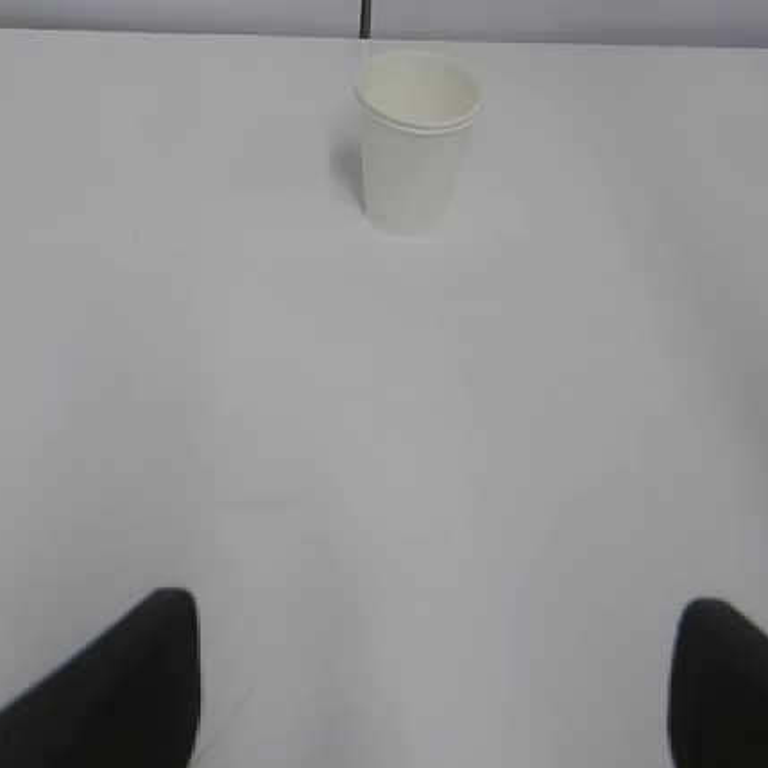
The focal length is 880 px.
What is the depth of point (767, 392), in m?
0.481
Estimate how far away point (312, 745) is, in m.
0.336
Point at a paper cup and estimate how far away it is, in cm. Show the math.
Pixel: (419, 99)
Edges: (418, 51), (418, 235)
Size in pixels = 235 - 51 = 184 px
True size ≈ 10.4 cm
Distance from the camera = focal length · true size / size in pixels = 880 · 10.4 / 184 = 49.7 cm
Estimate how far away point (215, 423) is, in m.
0.428
